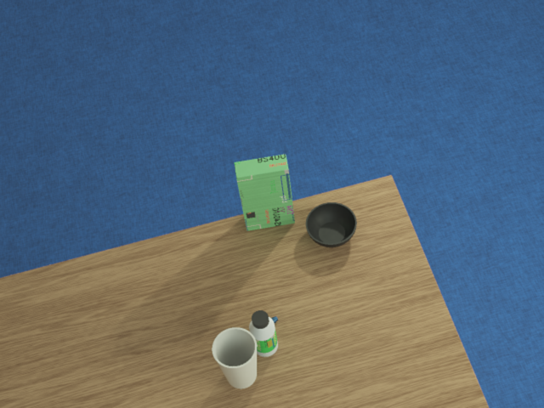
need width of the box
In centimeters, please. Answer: 9 centimeters
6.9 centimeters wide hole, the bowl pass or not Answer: no
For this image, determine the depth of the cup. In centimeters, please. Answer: 173 centimeters
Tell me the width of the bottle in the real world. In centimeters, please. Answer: 4 centimeters
